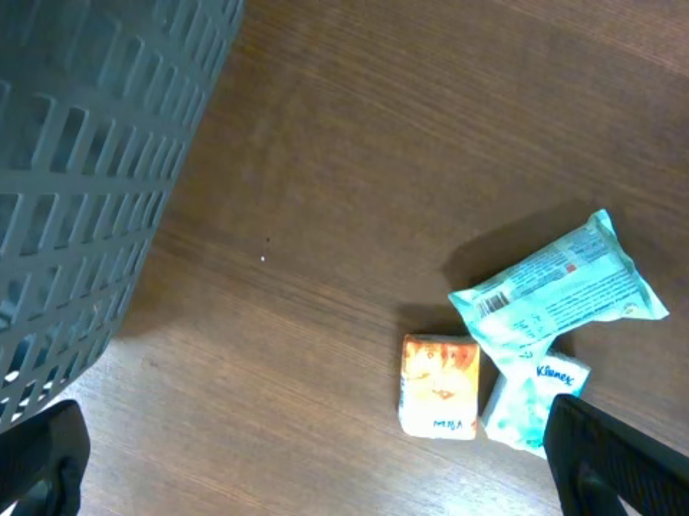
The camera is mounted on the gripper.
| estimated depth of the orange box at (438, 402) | 35 cm |
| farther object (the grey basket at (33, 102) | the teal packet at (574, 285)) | the teal packet |
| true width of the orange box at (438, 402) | 6 cm |
